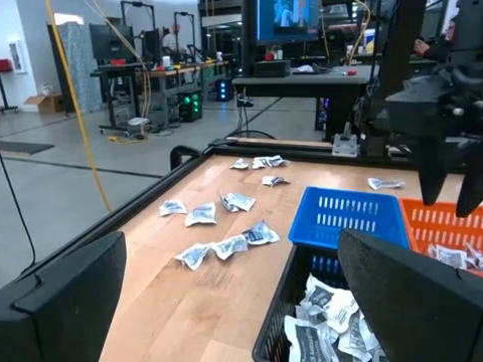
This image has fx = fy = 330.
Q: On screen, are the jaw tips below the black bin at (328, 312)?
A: No
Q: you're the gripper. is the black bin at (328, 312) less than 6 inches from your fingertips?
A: No
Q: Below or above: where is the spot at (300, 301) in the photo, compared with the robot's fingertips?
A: Below
